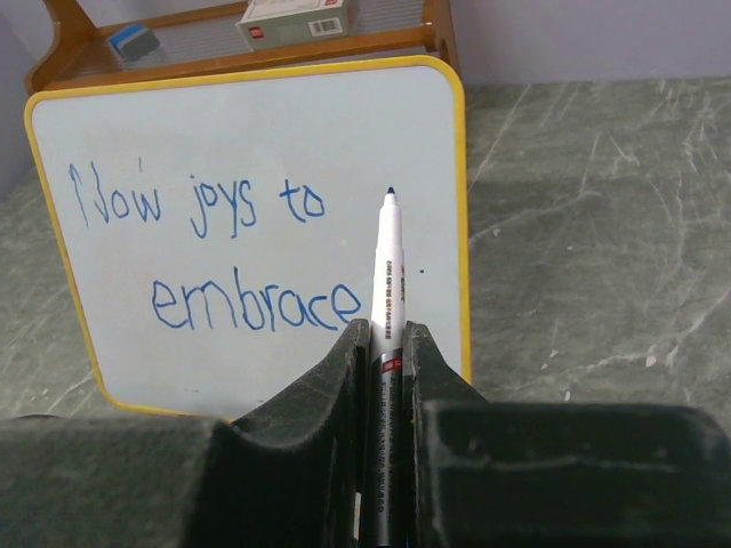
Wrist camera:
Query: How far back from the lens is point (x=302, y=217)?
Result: It's roughly 348 millimetres from the lens.
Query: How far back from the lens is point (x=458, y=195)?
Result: It's roughly 302 millimetres from the lens.
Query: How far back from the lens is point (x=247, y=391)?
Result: It's roughly 418 millimetres from the lens.
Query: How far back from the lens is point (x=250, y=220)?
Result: It's roughly 365 millimetres from the lens.
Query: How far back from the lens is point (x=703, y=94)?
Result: It's roughly 538 millimetres from the lens.
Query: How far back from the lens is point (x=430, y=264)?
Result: It's roughly 323 millimetres from the lens.
